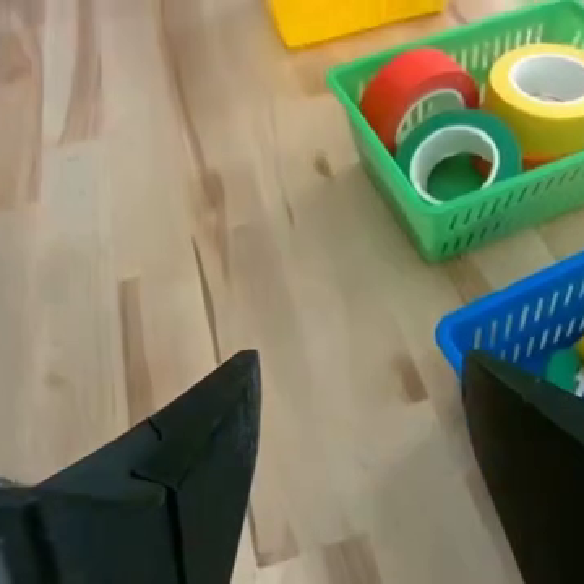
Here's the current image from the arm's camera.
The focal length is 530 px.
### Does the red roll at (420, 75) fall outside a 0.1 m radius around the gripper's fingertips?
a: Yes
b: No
a

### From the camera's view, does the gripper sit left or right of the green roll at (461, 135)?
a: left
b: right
a

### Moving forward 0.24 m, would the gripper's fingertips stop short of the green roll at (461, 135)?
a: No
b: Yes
a

